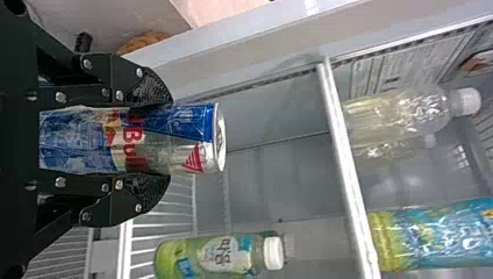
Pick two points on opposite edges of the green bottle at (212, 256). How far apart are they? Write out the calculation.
True size ≈ 17.9 cm
Endpoints: (155, 259), (282, 253)
Size in pixels = √((282 - 155)² + (259 - 253)²) = 127 px
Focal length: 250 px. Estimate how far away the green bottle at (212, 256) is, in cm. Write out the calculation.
Depth = focal length × true size / size in pixels = 250 × 17.9 / 127 = 35.2 cm
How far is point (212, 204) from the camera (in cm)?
61.3
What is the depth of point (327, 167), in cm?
60.4
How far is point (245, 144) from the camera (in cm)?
63.6
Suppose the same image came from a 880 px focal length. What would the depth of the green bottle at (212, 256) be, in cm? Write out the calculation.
Depth = focal length × true size / size in pixels = 880 × 17.9 / 127 = 124.0 cm
